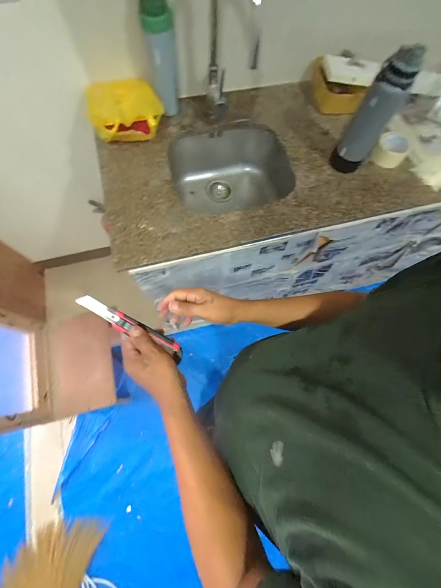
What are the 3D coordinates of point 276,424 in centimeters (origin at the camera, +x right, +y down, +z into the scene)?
(5.8, 13.5, 25.8)

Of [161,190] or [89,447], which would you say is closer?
[161,190]

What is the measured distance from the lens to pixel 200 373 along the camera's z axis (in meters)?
1.42

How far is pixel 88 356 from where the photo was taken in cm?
119.6

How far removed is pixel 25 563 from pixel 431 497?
183.2 cm

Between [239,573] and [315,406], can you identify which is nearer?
[315,406]

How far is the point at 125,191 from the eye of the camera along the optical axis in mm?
725

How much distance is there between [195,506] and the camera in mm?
316

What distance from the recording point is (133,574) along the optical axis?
3.835ft

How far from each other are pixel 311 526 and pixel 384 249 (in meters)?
1.19

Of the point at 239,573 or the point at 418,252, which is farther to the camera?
the point at 418,252

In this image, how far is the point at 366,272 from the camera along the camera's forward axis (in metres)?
1.35

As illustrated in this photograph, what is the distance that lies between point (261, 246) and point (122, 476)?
1355 mm

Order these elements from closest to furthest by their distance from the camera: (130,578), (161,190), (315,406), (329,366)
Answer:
(315,406), (329,366), (161,190), (130,578)

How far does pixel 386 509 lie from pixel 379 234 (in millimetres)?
973

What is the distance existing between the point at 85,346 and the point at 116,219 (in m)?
0.80

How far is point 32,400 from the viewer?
1248 mm

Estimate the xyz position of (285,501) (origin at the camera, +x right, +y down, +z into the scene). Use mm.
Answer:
(55, 175, 210)

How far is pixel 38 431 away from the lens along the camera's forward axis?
1.26m

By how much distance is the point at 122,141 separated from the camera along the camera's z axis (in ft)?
2.51

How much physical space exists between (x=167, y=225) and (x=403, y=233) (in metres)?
0.90

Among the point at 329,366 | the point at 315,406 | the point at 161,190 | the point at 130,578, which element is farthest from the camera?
the point at 130,578

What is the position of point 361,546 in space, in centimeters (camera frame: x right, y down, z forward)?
(8.3, 14.9, 14.7)
